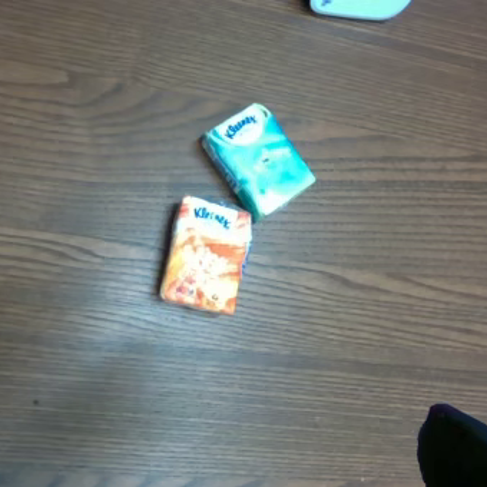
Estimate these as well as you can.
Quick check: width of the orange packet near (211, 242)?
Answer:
5.2 cm
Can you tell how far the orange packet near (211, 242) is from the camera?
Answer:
31.9 cm
